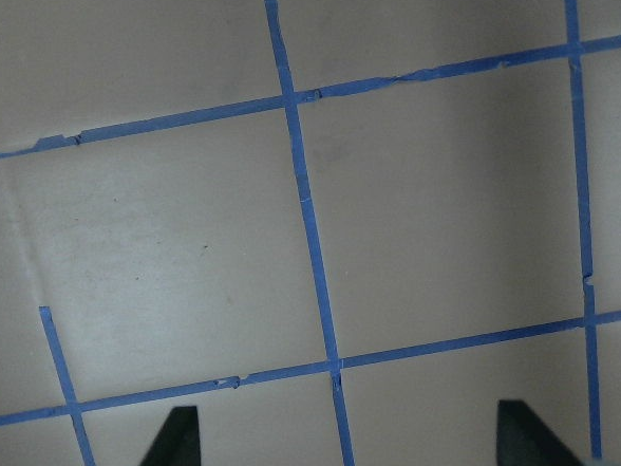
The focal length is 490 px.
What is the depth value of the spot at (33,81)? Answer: About 40.2 centimeters.
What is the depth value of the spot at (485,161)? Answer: About 42.2 centimeters.
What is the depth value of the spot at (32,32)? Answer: About 39.5 centimeters.
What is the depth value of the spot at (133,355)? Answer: About 45.0 centimeters.
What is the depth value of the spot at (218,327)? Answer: About 44.6 centimeters.
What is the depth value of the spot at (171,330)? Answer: About 44.6 centimeters.
